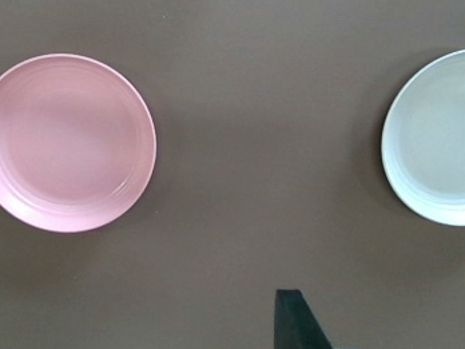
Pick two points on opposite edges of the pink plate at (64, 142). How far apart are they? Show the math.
Actual span ≈ 19.9 cm
Edges: (64, 54), (64, 231)
Span in the image = 231 - 54 = 177 px
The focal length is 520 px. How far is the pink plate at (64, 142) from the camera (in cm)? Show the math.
Depth = focal length × actual span / span in the image = 520 × 19.9 / 177 = 58.5 cm
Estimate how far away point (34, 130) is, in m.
0.58
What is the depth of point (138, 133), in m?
0.57
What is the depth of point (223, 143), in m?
0.58
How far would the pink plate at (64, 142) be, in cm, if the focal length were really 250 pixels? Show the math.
Depth = focal length × actual span / span in the image = 250 × 19.9 / 177 = 28.1 cm
